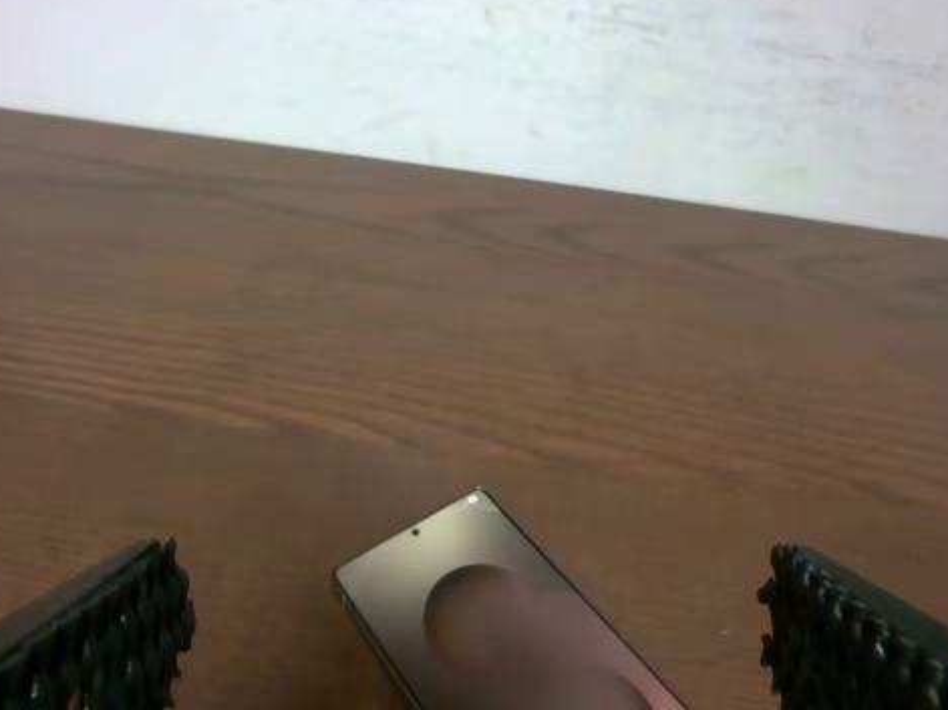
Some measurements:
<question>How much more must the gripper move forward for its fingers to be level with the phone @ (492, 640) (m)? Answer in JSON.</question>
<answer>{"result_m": 0.101}</answer>
